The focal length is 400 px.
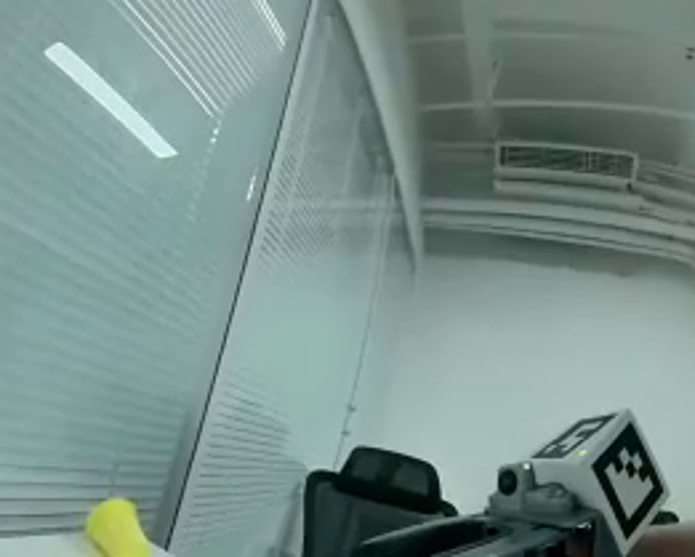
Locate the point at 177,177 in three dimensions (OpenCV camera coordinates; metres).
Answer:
(-0.257, -0.171, 0.605)

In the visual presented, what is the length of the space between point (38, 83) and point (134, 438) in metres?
0.515

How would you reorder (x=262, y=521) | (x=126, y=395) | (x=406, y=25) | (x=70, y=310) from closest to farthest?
(x=70, y=310), (x=126, y=395), (x=262, y=521), (x=406, y=25)

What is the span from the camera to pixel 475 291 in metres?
3.060

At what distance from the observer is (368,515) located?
45.56 inches

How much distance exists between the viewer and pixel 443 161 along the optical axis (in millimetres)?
3125

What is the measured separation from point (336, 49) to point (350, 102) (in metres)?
0.198

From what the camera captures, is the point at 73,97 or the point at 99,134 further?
the point at 99,134

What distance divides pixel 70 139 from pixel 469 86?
2.688m

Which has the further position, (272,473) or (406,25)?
(406,25)

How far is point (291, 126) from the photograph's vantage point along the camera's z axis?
100.4 cm

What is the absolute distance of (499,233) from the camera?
9.747 ft

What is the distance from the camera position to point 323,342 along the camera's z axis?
1.290 metres

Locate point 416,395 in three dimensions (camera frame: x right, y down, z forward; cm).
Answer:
(49.6, 77.6, 278.1)

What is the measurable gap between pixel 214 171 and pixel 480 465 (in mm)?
2556

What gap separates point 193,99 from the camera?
2.089 feet

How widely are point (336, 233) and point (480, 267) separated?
2.045 meters

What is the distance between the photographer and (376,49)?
1.700 m

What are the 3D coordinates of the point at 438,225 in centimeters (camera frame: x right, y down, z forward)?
(64.5, -38.1, 306.4)

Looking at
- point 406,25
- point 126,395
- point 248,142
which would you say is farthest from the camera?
point 406,25

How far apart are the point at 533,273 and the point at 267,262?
8.670ft

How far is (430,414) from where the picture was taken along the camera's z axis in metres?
2.718
